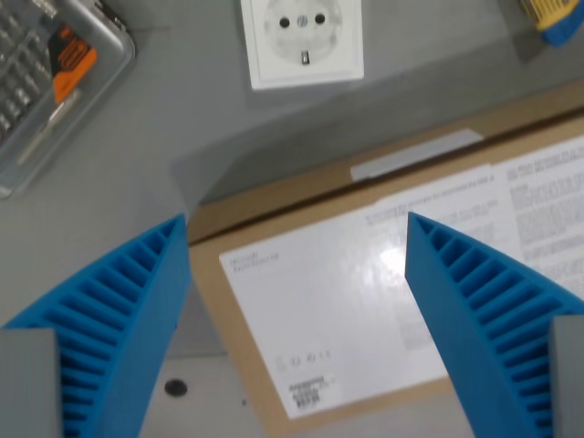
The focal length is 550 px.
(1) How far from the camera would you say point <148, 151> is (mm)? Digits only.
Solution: 359
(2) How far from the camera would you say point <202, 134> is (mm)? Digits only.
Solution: 355
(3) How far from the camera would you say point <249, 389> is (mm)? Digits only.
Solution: 360
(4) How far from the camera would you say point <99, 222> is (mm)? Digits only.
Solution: 379
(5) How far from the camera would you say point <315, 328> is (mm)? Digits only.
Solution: 342
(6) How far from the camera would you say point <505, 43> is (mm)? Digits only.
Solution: 335
